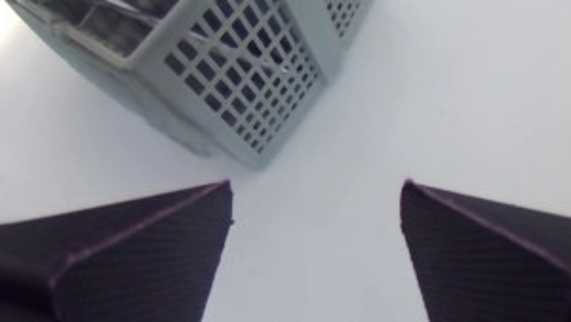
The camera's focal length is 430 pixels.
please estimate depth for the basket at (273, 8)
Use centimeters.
17.1 cm.
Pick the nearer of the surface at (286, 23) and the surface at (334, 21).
The surface at (286, 23).
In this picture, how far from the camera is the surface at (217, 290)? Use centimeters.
22.2 cm.
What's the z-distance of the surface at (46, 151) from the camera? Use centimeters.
31.2 cm.
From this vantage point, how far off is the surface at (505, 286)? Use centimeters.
6.6 cm.
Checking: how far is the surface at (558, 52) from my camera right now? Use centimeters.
19.7 cm.
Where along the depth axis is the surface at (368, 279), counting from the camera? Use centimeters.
19.8 cm.
